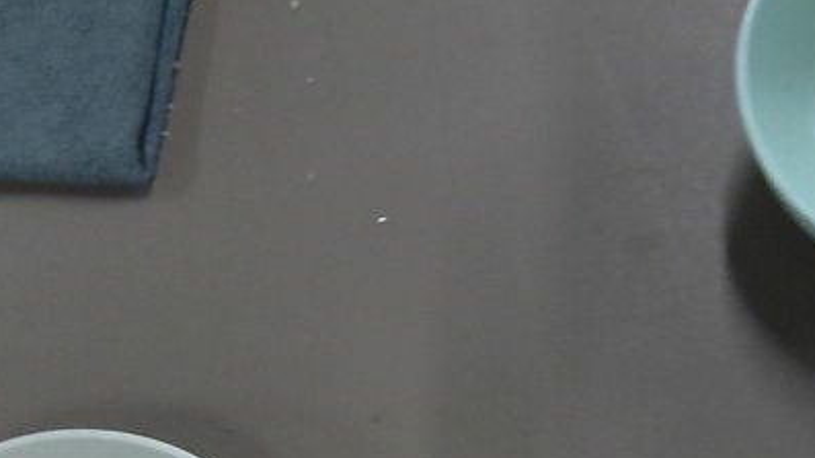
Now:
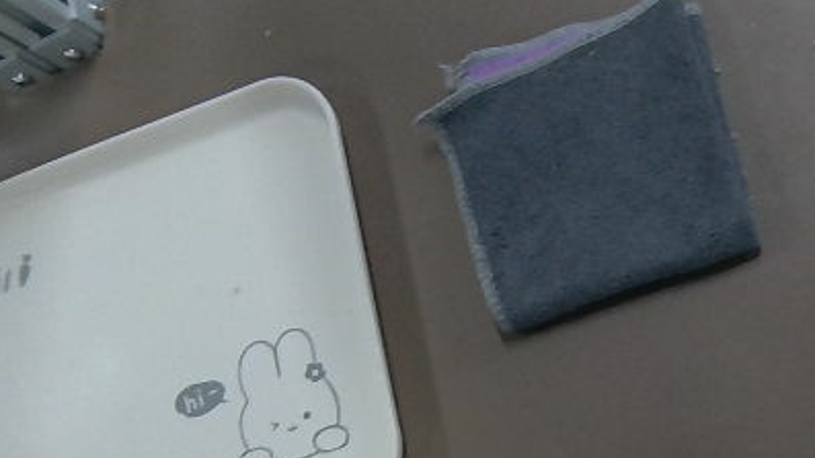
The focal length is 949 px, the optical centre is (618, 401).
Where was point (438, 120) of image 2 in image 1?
out of view
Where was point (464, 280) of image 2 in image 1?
out of view
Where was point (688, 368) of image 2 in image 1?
[23, 283]
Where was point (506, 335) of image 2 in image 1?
out of view
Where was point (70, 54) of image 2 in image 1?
out of view
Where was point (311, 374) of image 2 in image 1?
out of view
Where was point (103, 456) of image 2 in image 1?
out of view
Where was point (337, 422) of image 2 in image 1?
out of view
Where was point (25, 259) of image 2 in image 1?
out of view
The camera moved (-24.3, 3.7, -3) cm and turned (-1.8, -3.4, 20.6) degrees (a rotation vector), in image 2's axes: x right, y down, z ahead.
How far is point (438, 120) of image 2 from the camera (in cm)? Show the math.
In image 1: out of view, so can't triangulate
Depth ≈ 44.4 cm
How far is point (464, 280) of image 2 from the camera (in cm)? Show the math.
In image 1: out of view, so can't triangulate
Depth ≈ 44.0 cm
